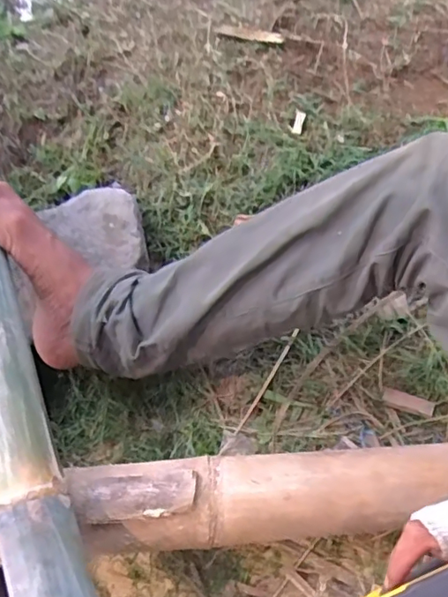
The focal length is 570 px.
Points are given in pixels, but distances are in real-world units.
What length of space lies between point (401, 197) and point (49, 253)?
37.8 cm

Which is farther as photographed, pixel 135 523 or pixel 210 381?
pixel 210 381

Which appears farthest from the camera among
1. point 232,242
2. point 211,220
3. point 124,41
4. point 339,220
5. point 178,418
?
point 124,41

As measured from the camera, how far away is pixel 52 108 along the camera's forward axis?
0.892 m

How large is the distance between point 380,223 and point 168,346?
25.2cm

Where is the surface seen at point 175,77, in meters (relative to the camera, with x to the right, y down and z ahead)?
(-0.064, -0.306, 0.876)

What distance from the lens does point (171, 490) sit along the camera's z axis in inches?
20.73

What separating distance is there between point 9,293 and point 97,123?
355 mm

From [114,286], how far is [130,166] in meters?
0.270

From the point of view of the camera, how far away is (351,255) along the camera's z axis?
513mm

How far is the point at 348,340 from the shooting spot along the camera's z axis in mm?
747

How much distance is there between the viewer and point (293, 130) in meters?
0.828

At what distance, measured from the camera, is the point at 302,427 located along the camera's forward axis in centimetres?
70.7

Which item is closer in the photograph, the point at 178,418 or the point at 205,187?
the point at 178,418

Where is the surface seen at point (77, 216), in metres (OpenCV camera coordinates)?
(-0.183, -0.098, 0.775)

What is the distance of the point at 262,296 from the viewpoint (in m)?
0.559

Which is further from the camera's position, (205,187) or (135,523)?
(205,187)

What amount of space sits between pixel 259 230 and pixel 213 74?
15.06 inches

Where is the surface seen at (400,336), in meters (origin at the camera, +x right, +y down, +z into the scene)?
(0.235, 0.052, 0.736)

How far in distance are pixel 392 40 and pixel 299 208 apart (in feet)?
1.435

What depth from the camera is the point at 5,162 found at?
2.906ft

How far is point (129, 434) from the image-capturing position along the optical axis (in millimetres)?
725

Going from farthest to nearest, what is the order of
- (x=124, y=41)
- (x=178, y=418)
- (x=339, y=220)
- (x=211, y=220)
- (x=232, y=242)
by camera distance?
1. (x=124, y=41)
2. (x=211, y=220)
3. (x=178, y=418)
4. (x=232, y=242)
5. (x=339, y=220)
